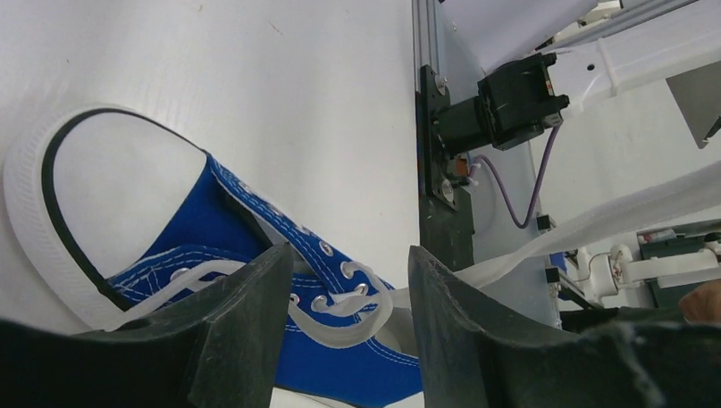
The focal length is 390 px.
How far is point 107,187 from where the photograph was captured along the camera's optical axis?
0.14 metres

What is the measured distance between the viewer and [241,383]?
8.9 centimetres

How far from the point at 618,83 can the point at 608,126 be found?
2428 millimetres

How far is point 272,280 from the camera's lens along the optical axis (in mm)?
114

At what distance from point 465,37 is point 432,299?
74.7 centimetres

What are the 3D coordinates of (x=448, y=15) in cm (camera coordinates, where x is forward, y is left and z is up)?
(68.9, -15.8, 33.6)

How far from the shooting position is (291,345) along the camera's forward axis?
7.91 inches

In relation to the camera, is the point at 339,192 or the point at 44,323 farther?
the point at 339,192

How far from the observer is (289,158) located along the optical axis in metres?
0.28

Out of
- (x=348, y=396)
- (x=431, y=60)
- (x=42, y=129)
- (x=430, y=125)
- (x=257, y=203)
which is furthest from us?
(x=431, y=60)

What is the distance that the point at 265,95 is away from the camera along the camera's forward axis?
276 millimetres

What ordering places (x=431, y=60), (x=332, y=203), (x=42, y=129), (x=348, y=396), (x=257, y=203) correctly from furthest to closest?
(x=431, y=60), (x=332, y=203), (x=348, y=396), (x=257, y=203), (x=42, y=129)

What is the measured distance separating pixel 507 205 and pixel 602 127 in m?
2.16

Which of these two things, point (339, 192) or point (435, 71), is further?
point (435, 71)

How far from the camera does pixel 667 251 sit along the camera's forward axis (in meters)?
1.99

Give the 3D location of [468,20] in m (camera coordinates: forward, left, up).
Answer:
(0.699, -0.196, 0.331)

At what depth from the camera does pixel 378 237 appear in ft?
1.14

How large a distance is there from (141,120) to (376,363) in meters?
0.18

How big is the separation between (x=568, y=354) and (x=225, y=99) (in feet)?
0.81

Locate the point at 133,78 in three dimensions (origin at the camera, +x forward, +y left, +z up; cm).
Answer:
(20.2, 11.8, 6.6)

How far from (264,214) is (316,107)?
16.4cm

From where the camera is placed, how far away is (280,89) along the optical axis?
28.9 centimetres

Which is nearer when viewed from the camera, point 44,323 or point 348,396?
point 44,323
